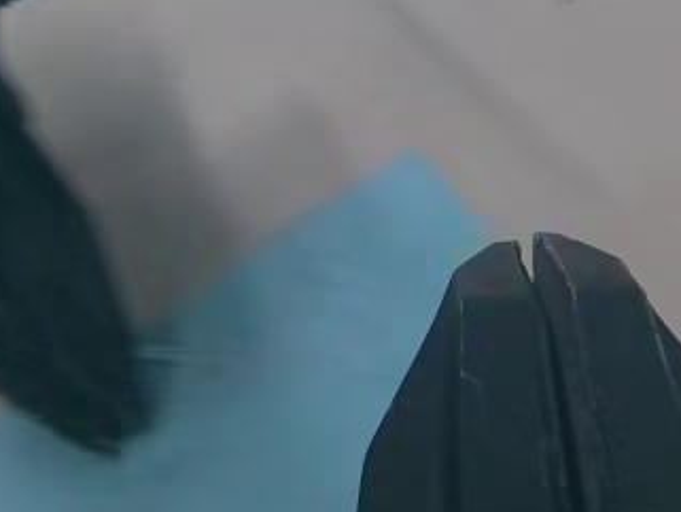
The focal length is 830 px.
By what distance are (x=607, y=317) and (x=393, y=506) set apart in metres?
0.025

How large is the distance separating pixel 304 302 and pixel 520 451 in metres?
0.107

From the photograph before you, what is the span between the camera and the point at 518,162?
0.183 m

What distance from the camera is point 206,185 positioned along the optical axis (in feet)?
0.669

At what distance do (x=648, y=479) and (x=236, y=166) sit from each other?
158mm

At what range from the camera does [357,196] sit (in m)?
0.188

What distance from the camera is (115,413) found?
0.477ft

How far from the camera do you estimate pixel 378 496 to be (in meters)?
0.064

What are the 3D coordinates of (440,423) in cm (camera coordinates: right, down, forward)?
(0.8, 1.3, 6.8)

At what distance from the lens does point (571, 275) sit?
7.7cm

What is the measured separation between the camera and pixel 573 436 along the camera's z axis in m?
0.065

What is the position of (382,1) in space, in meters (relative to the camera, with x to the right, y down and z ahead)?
(0.012, -0.075, 0.241)

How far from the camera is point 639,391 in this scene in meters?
0.067

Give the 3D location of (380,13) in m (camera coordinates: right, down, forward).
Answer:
(0.012, -0.070, 0.237)

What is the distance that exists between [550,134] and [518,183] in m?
0.017

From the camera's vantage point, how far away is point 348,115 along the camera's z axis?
8.25 inches

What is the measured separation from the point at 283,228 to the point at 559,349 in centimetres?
12.1
